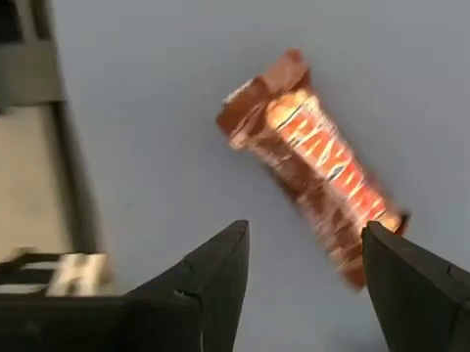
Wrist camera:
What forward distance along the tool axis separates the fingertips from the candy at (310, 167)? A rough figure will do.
Approx. 2 centimetres.
